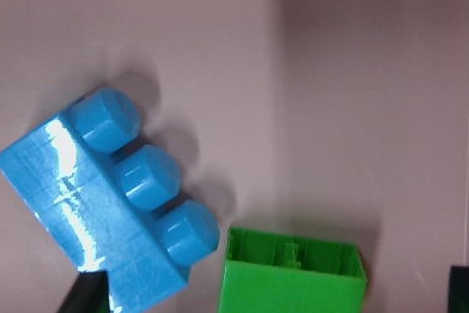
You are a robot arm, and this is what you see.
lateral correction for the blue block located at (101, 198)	left
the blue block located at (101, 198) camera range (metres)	0.243
